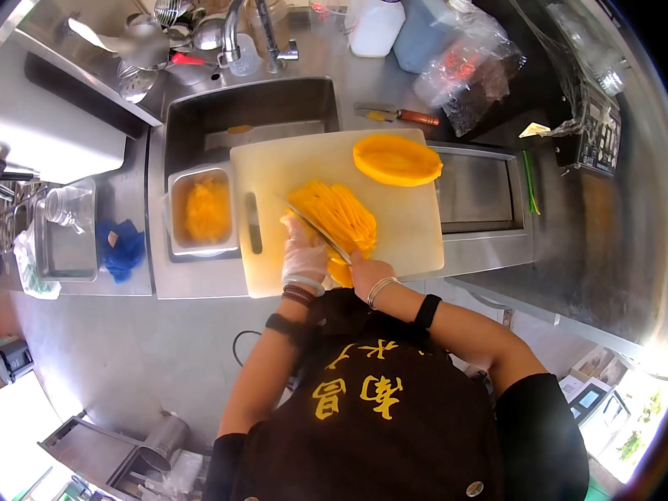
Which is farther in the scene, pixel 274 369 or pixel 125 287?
pixel 125 287

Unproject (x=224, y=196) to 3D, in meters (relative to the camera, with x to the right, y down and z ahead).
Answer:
(-0.233, -0.117, 0.503)

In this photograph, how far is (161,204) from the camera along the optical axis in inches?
18.38

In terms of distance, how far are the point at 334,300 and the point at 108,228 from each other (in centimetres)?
59.2

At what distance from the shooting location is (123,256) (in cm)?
44.5

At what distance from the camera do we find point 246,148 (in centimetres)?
44.9

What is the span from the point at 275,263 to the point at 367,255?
17.3cm

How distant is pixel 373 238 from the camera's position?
48.1 centimetres

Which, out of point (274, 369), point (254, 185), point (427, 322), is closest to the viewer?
point (274, 369)

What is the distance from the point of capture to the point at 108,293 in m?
0.453

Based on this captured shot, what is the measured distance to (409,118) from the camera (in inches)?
19.44

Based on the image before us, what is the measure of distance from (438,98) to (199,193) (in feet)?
1.930

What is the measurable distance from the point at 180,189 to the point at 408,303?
1.675 feet

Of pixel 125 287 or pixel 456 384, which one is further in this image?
pixel 125 287

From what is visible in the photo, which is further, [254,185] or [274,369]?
[254,185]

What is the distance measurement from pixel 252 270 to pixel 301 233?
0.398ft

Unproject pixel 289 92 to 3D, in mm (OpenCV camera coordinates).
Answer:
(-126, -499, 686)

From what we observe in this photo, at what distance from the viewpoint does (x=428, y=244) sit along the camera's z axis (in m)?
0.482

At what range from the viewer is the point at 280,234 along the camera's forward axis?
0.467 meters

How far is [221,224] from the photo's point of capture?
496 millimetres

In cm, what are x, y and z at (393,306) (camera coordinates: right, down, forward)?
(9.4, 8.6, 38.7)

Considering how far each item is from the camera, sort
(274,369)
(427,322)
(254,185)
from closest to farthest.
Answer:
(274,369)
(427,322)
(254,185)

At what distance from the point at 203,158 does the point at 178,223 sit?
1.085ft
